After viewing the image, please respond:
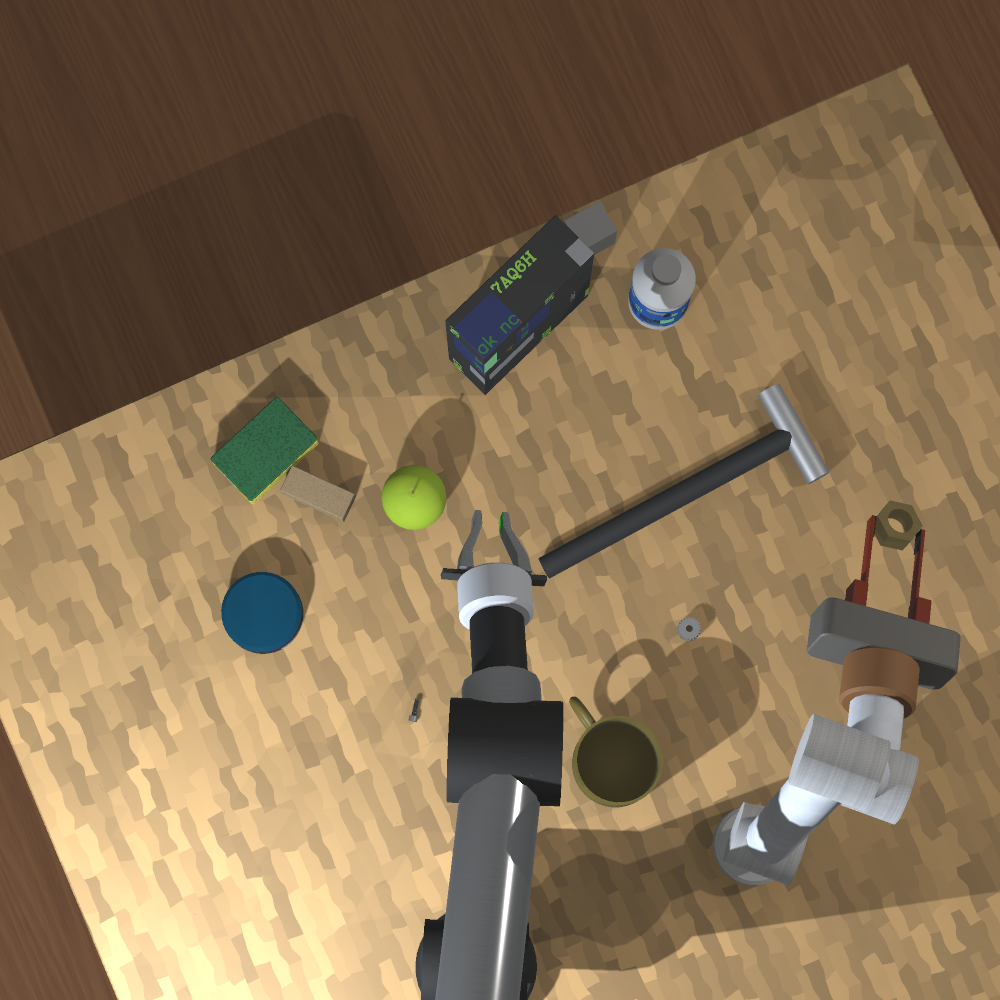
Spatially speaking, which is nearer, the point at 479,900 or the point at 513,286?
the point at 479,900

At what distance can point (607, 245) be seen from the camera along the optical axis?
2.692 m

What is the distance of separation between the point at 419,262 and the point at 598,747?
1134 mm

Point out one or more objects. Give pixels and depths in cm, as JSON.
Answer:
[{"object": "block", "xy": [593, 227], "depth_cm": 265.1}, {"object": "can", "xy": [262, 612], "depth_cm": 260.7}]

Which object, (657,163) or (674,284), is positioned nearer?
(674,284)

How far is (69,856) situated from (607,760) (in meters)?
0.576

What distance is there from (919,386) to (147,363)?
4.210 feet

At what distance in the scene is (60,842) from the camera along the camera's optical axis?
260.6cm

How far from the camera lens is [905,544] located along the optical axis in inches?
90.71

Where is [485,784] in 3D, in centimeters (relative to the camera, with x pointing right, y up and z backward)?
(-1.3, -25.7, -222.9)

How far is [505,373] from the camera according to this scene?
266.8 centimetres

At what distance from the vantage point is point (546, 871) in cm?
260.1

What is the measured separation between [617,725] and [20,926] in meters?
1.168

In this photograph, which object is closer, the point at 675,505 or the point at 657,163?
the point at 675,505

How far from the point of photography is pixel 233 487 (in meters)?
2.663

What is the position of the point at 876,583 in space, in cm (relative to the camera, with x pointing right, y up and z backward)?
(40.3, -8.9, -264.7)

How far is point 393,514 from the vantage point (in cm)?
260.9

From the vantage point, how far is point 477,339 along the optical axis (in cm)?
249.3
